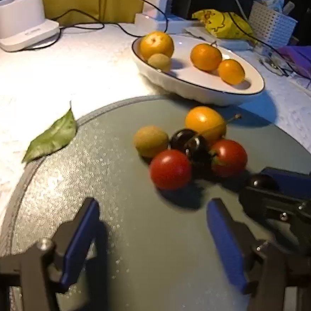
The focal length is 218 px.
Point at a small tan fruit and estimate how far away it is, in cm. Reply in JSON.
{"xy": [151, 140], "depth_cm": 15.3}
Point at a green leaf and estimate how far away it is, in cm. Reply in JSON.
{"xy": [54, 135], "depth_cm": 16.3}
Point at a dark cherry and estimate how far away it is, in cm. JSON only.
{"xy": [188, 140], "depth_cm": 15.5}
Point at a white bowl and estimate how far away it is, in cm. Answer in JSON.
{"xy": [252, 85], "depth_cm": 26.2}
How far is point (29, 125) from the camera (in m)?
0.17
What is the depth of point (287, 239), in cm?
13.6
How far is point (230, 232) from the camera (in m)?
0.09
